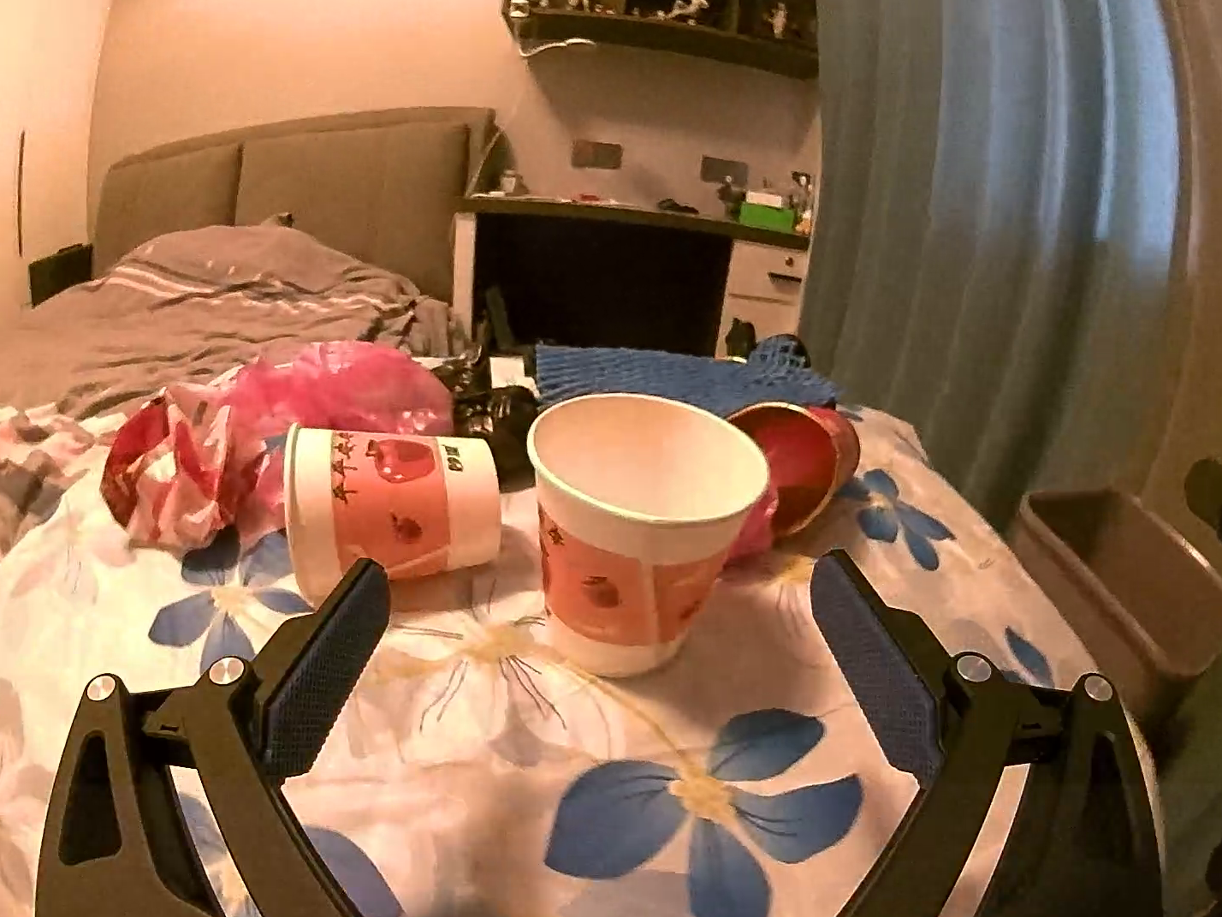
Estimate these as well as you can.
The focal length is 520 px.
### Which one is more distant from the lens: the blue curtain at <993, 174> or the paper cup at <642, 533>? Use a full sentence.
From the camera's viewpoint, the farther of the blue curtain at <993, 174> and the paper cup at <642, 533> is the blue curtain.

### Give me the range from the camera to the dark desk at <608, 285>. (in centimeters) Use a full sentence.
Seen from the camera, the dark desk at <608, 285> lies at a depth of 155.1 cm.

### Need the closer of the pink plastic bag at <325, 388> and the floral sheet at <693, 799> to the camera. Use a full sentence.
Out of the pink plastic bag at <325, 388> and the floral sheet at <693, 799>, closest to the camera is the floral sheet.

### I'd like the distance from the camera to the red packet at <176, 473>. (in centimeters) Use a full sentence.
From the lens, the red packet at <176, 473> is about 18.0 cm away.

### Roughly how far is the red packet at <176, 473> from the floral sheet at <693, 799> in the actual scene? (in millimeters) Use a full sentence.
The segment joining the red packet at <176, 473> and the floral sheet at <693, 799> has a length of 247 mm.

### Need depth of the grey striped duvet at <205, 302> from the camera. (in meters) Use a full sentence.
The distance from the camera to the grey striped duvet at <205, 302> is 1.094 m.

